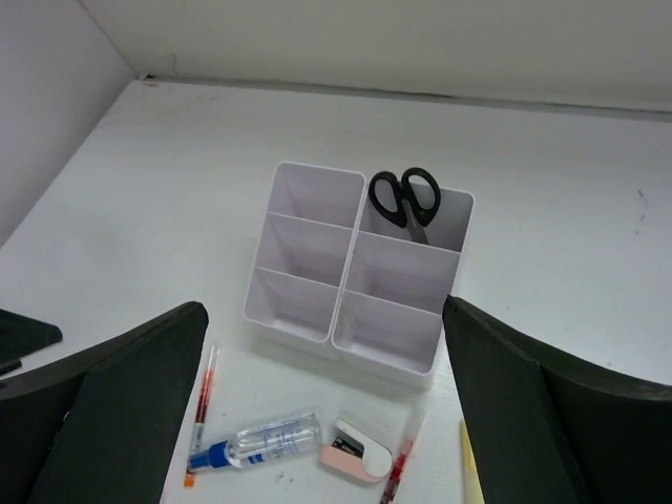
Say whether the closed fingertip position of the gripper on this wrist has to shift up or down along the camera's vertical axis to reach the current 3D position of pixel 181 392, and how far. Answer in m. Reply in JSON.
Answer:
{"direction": "down", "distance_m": 0.023}

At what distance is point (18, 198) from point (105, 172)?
151mm

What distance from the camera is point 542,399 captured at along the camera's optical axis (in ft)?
0.254

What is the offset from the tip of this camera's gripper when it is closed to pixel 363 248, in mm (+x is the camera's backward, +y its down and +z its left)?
(-242, -25, -29)

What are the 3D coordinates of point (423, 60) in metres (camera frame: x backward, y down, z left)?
(-0.577, -0.272, -0.120)

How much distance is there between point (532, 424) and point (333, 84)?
0.667 meters

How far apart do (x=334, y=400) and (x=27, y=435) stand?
0.374 meters

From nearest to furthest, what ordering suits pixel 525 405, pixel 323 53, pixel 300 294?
1. pixel 525 405
2. pixel 300 294
3. pixel 323 53

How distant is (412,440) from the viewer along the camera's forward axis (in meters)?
0.384

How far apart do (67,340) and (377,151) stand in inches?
18.43

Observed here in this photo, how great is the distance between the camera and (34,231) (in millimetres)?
624

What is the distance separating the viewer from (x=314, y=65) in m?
0.651

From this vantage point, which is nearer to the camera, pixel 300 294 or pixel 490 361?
pixel 490 361

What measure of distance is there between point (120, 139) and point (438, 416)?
652mm

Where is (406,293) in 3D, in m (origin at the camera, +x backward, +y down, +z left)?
(-0.437, 0.041, -0.072)

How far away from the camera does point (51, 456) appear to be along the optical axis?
0.231ft

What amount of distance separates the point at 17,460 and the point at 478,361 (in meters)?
0.100

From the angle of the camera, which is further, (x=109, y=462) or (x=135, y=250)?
(x=135, y=250)

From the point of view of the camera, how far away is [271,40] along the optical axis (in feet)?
2.078

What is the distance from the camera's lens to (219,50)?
688mm

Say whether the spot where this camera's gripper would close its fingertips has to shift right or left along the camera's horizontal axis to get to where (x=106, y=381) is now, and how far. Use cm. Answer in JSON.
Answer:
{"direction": "left", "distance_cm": 4.4}

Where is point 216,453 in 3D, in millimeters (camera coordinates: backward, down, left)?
(-390, 188, 115)

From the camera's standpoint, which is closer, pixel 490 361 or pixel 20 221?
pixel 490 361

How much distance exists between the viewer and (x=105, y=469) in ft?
0.282

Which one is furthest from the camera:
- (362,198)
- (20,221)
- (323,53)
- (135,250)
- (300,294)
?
(20,221)

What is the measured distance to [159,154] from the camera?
2.144ft

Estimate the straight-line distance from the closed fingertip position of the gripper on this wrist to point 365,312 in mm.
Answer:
254
